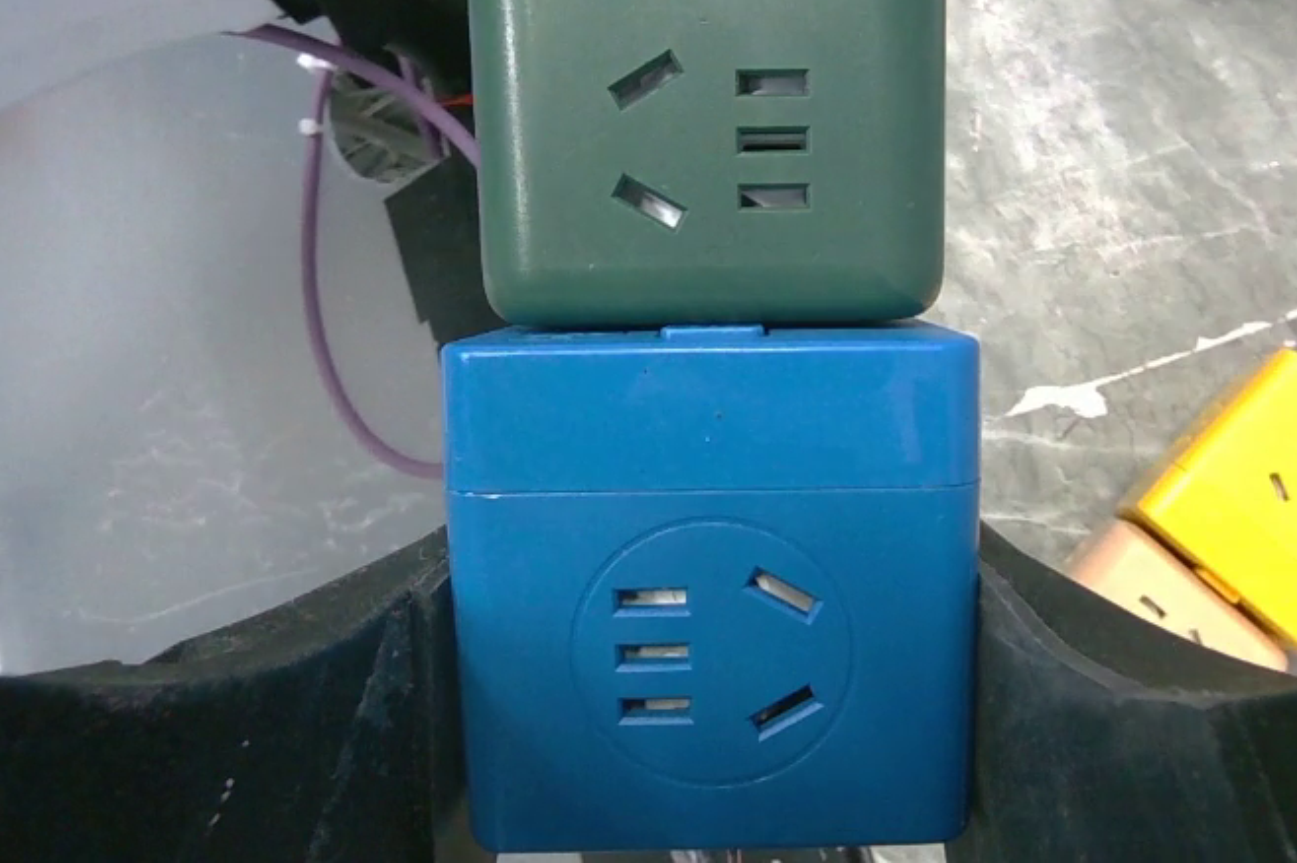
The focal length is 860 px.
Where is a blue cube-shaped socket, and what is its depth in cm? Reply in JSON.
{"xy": [716, 513], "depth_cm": 9.2}
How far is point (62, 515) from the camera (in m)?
0.497
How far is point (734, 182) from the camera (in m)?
0.095
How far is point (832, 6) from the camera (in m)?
0.093
